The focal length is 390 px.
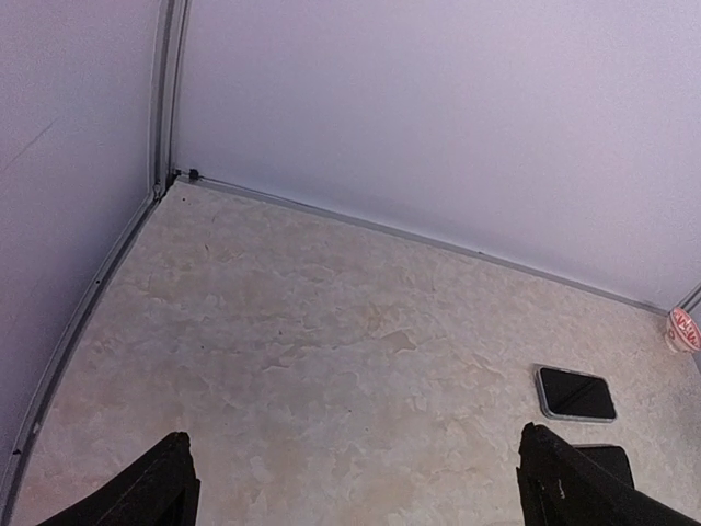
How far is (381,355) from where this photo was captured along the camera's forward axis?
0.415 metres

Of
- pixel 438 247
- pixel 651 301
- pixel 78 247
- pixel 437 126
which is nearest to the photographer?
pixel 78 247

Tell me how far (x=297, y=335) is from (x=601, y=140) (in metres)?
0.518

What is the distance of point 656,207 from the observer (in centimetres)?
56.0

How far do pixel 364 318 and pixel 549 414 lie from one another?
26.4 cm

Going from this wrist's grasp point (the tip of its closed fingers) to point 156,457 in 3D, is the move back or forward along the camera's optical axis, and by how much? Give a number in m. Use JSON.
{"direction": "back", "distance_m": 0.018}

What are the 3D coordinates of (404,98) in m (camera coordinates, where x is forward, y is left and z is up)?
(0.465, -0.068, 0.213)

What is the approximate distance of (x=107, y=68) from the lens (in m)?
0.302

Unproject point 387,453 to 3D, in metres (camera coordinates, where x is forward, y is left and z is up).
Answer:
(0.333, -0.033, -0.178)

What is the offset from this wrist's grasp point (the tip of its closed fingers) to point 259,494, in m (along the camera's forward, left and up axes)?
(0.178, 0.077, -0.138)

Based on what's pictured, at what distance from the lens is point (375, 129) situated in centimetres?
49.7

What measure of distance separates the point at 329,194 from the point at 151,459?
51.7 centimetres

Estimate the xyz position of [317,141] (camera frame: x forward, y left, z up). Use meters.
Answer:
(0.511, 0.048, 0.167)

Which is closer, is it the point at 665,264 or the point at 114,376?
the point at 114,376

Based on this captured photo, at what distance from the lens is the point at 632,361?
0.549 m

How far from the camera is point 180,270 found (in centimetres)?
40.9

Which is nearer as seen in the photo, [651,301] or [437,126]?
[437,126]

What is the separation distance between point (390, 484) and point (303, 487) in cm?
7.9

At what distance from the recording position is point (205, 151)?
52.2cm

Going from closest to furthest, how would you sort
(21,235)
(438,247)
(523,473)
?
(523,473) → (21,235) → (438,247)

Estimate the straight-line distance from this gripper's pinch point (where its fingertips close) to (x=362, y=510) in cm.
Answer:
25.1

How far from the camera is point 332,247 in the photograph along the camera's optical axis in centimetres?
51.7

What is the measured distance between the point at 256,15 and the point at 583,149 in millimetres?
494

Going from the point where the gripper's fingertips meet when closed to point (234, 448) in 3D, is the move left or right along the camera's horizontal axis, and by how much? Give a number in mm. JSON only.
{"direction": "left", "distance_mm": 101}

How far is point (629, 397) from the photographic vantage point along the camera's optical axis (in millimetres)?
483

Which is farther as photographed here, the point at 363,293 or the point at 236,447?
the point at 363,293

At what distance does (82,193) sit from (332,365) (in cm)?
31.9
